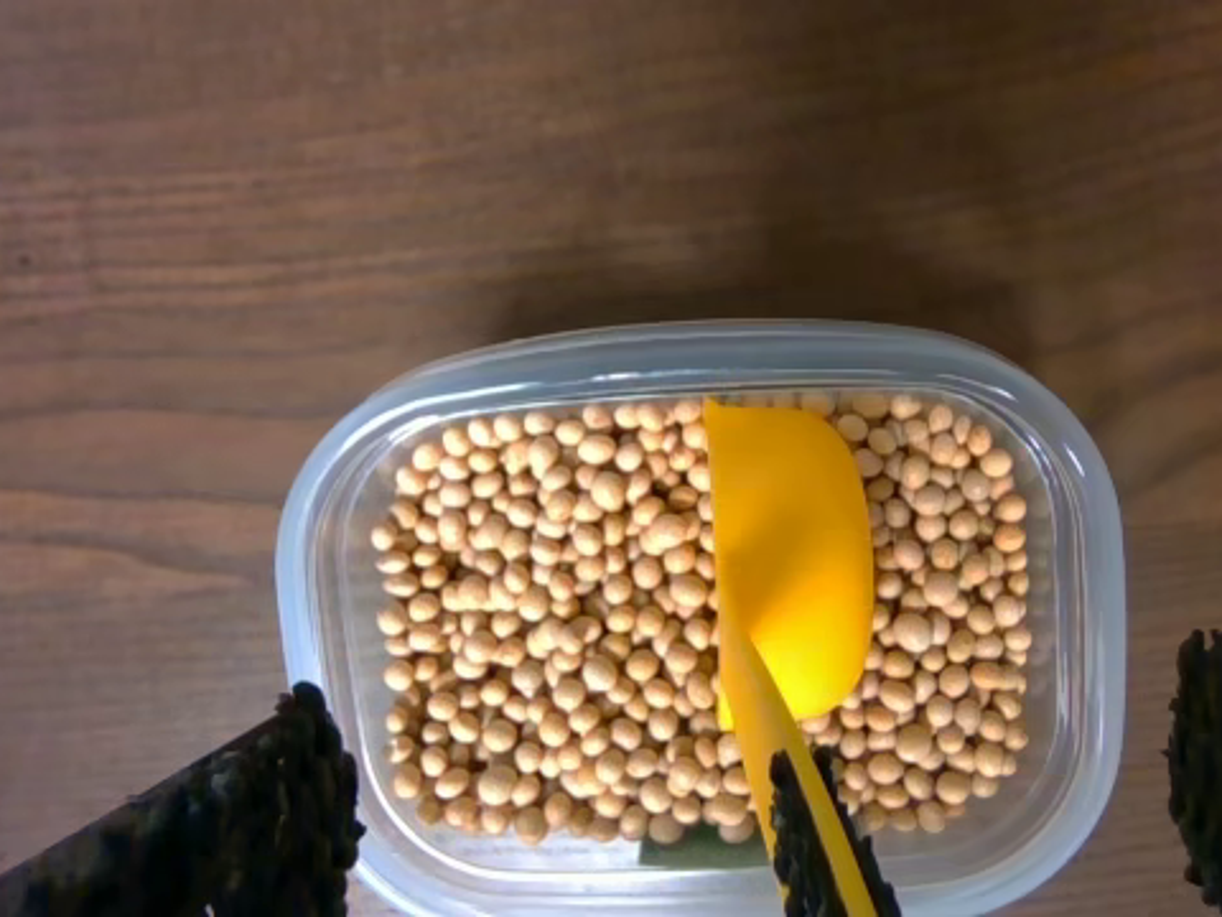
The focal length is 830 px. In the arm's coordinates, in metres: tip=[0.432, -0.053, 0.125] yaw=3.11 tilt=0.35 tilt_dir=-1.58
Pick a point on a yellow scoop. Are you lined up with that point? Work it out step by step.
Yellow scoop: at (787, 495)
Spot straight below the gripper: (736, 628)
Gap right in the image: about 0.008 m
Gap up in the image: about 0.023 m
Image right, in the arm's axes = (cos(yaw), sin(yaw)) = (cos(3.11), sin(3.11)) = (-1.000, 0.032)
Image up, in the arm's axes = (-sin(yaw), cos(yaw)) = (-0.032, -1.000)
Move = gap right * image right + gap up * image up = 0.008 * (-1.000, 0.032) + 0.023 * (-0.032, -1.000) = (-0.009, -0.023) m
Target = tip + move = (0.432, -0.053) + (-0.009, -0.023) = (0.423, -0.076) m
Distance to move = sqrt((-0.009)^2 + (-0.023)^2) = 0.025 m
Lined up (within 0.02 m)? 0.025 >= 0.02, so no
